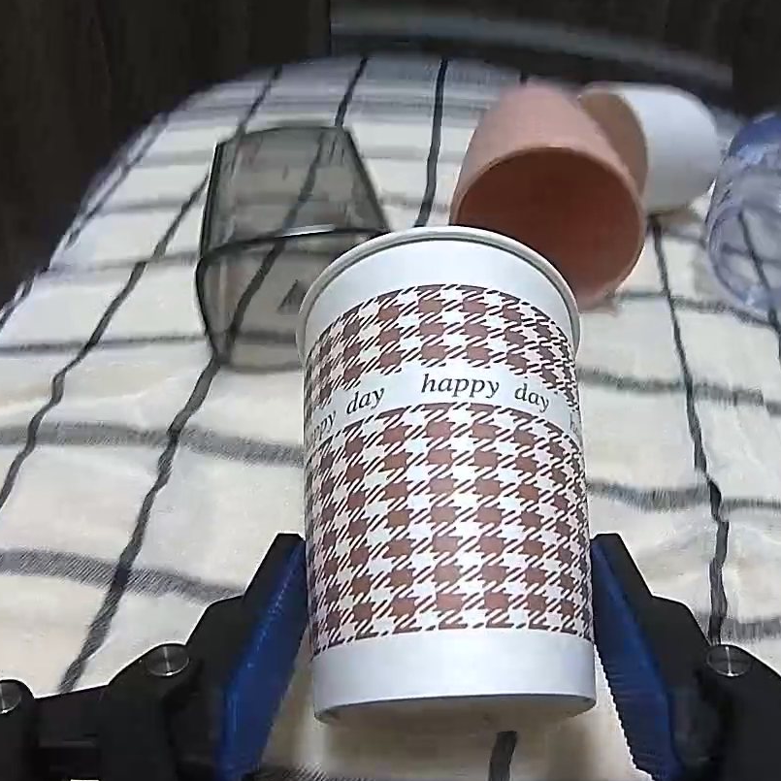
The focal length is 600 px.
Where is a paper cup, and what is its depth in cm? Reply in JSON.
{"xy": [450, 602], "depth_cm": 8.9}
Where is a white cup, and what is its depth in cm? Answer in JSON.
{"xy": [666, 125], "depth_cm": 25.1}
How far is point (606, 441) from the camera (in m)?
0.201
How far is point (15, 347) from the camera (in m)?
0.206
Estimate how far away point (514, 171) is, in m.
0.207
